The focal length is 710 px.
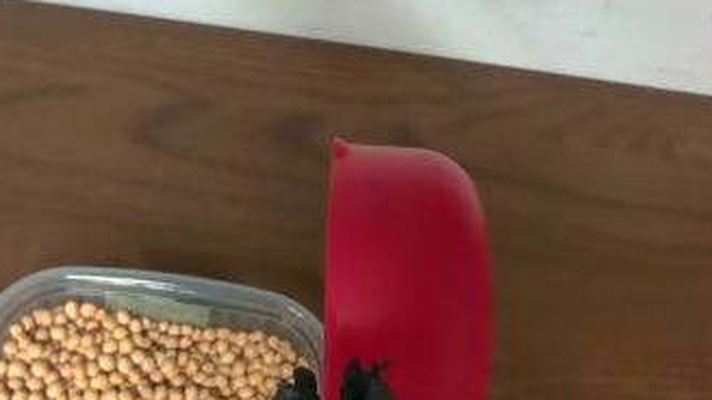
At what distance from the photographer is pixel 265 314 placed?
1.094 ft

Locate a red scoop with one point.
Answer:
(409, 290)

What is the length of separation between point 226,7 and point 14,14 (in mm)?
140

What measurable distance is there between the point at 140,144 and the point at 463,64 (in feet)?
0.825

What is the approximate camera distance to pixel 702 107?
59.2 centimetres

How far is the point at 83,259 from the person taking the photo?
0.386 meters

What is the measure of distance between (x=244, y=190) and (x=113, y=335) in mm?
142

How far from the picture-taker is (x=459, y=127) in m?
0.510

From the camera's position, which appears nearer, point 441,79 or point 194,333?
point 194,333

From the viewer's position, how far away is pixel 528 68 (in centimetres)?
55.6

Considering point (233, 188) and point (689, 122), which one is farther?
point (689, 122)

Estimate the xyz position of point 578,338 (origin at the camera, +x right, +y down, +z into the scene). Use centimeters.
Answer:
(13.9, 8.7, 45.4)

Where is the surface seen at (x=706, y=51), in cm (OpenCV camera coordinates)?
(26.8, -11.4, 55.3)

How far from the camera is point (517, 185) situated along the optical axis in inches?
19.68

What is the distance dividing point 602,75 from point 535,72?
0.187 ft

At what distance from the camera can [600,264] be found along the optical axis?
1.598ft

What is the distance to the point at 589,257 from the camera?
48.8cm

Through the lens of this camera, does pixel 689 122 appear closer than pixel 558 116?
No
